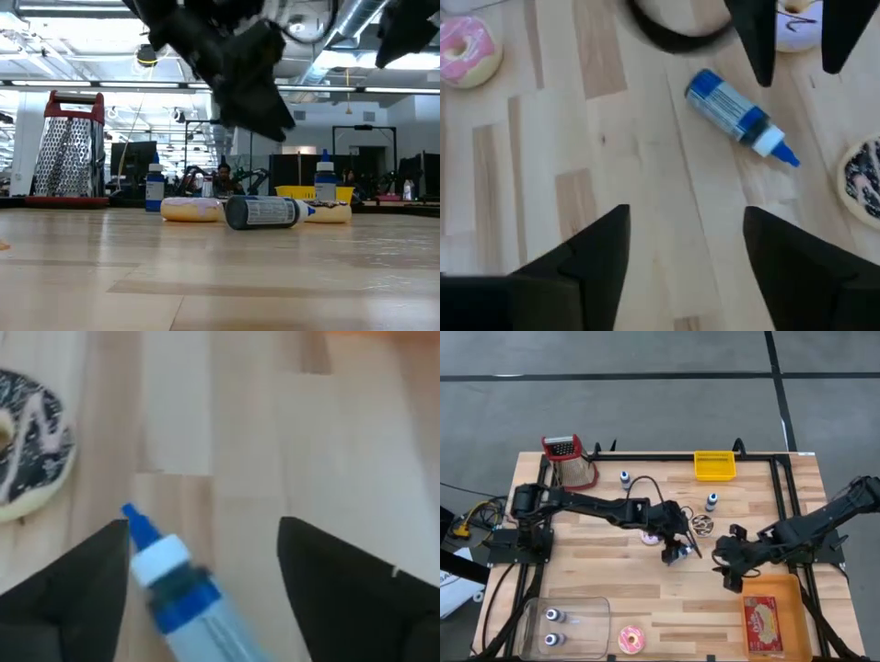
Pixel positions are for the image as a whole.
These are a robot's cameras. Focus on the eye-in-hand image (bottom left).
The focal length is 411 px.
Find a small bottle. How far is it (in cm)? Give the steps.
Pixel: (189, 605)
Opposite edges: (155, 626), (218, 587)
Size in the image = √((218 − 155)² + (626 − 587)²) = 74 px
Real size ≈ 3.3 cm
Depth = focal length × real size / size in the image = 411 × 3.3 / 74 = 18.3 cm
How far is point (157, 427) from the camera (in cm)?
24.7
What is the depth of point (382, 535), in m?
0.239
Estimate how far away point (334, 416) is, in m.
0.268
